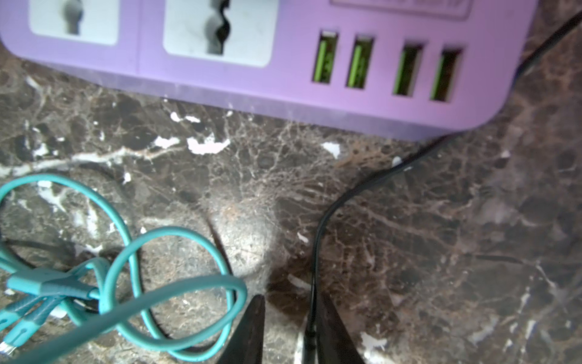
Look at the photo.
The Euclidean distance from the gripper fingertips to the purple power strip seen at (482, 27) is 10.9 centimeters.
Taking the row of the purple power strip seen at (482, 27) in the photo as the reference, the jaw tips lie below it.
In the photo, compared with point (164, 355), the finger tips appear higher.
